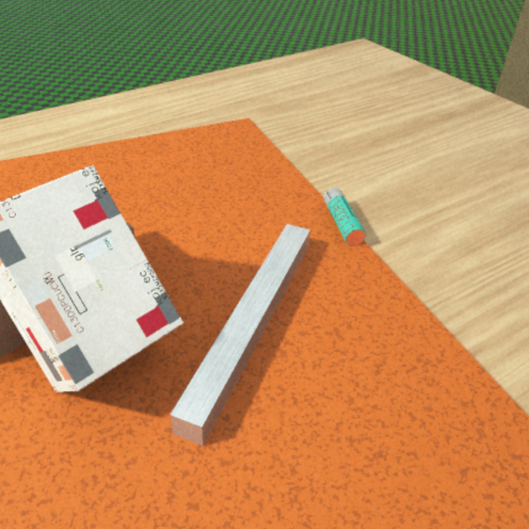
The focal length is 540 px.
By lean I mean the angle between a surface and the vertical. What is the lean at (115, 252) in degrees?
Approximately 46 degrees.
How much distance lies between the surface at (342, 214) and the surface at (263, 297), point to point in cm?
Approximately 10.0 cm.
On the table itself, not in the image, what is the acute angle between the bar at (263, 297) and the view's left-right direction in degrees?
Approximately 69 degrees.
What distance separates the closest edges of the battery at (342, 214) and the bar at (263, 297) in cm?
Approximately 2.4 cm.
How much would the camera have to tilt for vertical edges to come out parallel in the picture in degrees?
Approximately 41 degrees.
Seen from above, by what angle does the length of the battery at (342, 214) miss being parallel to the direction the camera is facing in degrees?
Approximately 14 degrees.
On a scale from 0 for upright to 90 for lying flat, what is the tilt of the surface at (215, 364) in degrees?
Approximately 90 degrees.
